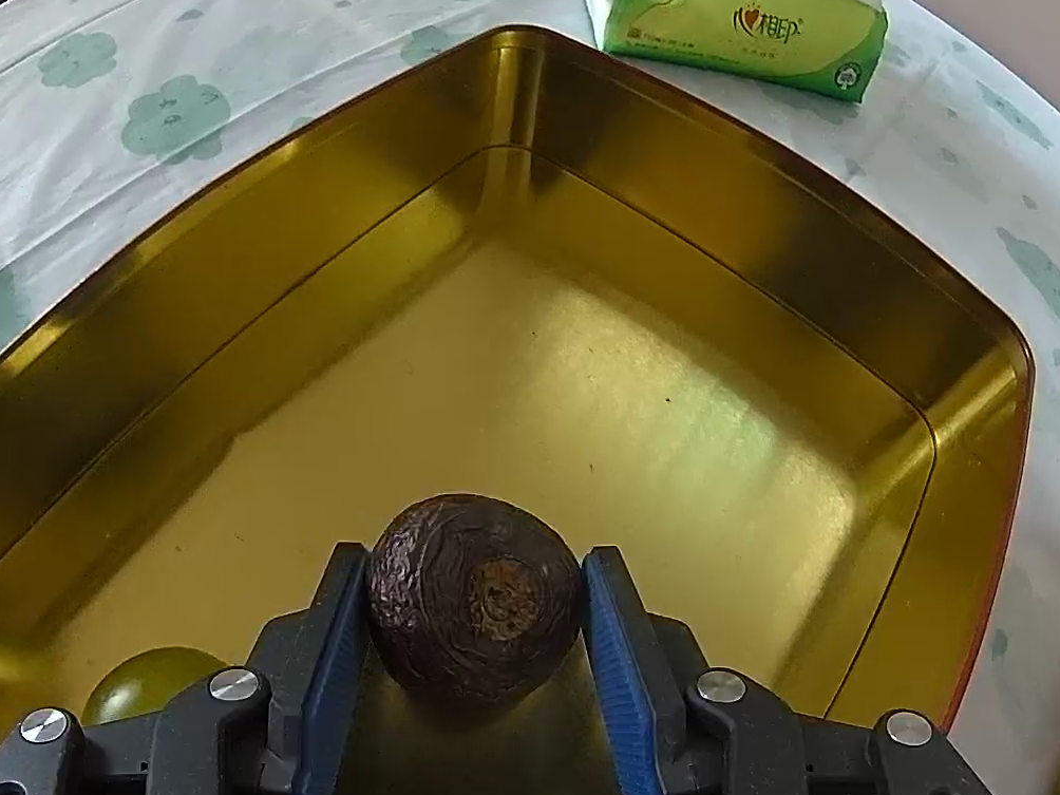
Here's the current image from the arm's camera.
Input: What's the minimum gripper opening that fits around the dark fruit at (473, 590)? Measure in cm. Format: JSON
Output: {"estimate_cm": 3.8}
Input: From this vantage point, how far off is the dark fruit at (473, 590)? Measure in cm. Format: JSON
Output: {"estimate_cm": 10.5}
Input: How far off is the green tomato at (139, 685) from whoever took this picture? Measure in cm. Format: JSON
Output: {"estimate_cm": 9.5}
Input: how far apart the green tomato at (139, 685) and the dark fruit at (473, 590)
Measure in cm. Format: JSON
Output: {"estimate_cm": 6.2}
